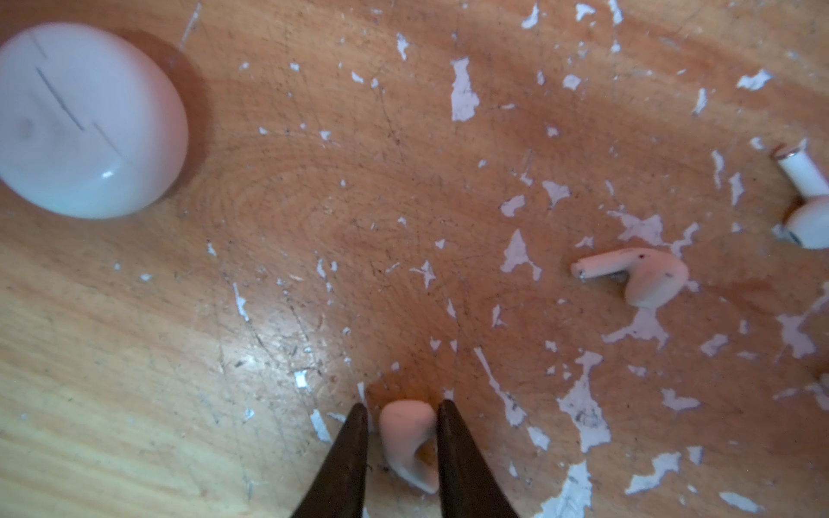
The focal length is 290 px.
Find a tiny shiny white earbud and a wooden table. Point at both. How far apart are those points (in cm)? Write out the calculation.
Tiny shiny white earbud: at (406, 442), depth ≈ 9.4 cm
Wooden table: at (269, 268), depth ≈ 9.7 cm
Gap across the image ≈ 7.0 cm
Depth gap = 9.7 − 9.4 = 0.3 cm
Straight-line distance = √(gap across the image² + depth gap²) = √(7.0² + 0.3²) = 7.0 cm
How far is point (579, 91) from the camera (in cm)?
9.9
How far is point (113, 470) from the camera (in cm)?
9.7
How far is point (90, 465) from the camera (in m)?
0.097
